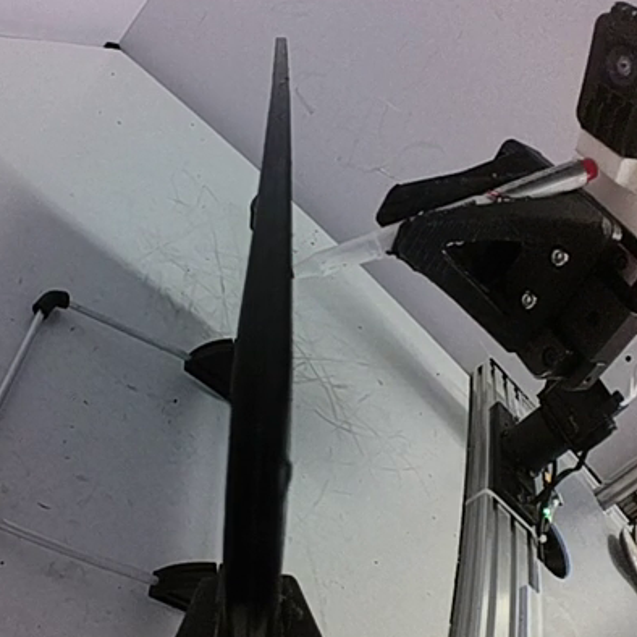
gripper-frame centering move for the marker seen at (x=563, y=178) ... right 12 centimetres and up 5 centimetres
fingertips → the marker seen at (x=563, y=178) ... 18 centimetres
